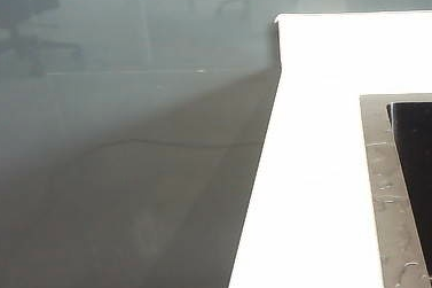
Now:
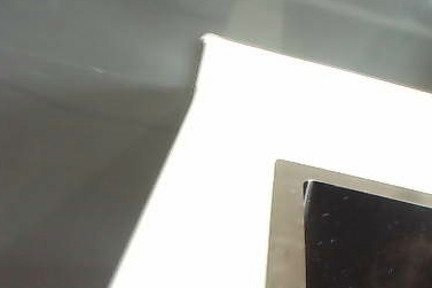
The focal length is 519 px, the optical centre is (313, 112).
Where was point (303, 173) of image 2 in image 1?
[386, 101]
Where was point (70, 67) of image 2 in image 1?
[180, 75]
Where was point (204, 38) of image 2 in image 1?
[278, 18]
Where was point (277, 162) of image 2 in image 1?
[362, 98]
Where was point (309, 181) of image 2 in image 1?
[391, 104]
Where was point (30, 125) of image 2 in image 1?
[162, 132]
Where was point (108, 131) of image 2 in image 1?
[222, 121]
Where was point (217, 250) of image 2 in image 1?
[325, 160]
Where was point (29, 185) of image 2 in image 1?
[173, 183]
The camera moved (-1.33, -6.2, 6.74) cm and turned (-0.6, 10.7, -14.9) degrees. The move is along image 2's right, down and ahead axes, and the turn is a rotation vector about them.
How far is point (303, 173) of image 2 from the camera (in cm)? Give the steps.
Same point in image 1: (386, 101)
Lens distortion: small
Without the rotation = (386, 101) rotated by (0.6, -10.7, 14.9) degrees = (291, 102)
Parallax in y = 102 − 173 = -71 px
Pixels from centre = 102 − 112 = -10 px
Depth = (focal length × move down − pixels from centre × move ahead) / parallax = (519 × (-6.2) − (-10) × 6.74) / (-71) = (-3217.8 − (-67.4)) / (-71) = -3150.4 / (-71) = 44.4 cm
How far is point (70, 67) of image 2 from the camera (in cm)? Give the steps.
Same point in image 1: (180, 75)
Lens distortion: small
Without the rotation = (180, 75) rotated by (0.6, -10.7, 14.9) degrees = (87, 19)
Parallax in y = 19 − 67 = -48 px
Pixels from centre = 19 − 112 = -93 px
Depth = (focal length × move down − pixels from centre × move ahead) / parallax = (519 × (-6.2) − (-93) × 6.74) / (-48) = (-3217.8 − (-626.82)) / (-48) = -2590.98 / (-48) = 54.0 cm
